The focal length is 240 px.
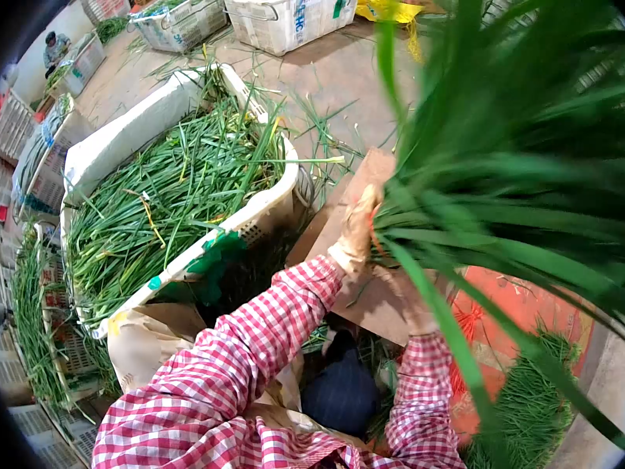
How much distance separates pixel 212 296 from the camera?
590 millimetres

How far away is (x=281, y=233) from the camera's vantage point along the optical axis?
0.701 m

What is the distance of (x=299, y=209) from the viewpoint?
2.444 ft

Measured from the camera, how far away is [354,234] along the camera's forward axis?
32.4 cm

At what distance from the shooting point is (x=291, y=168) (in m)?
0.412

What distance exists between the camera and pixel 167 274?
0.378m

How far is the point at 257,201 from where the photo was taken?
40.4 centimetres
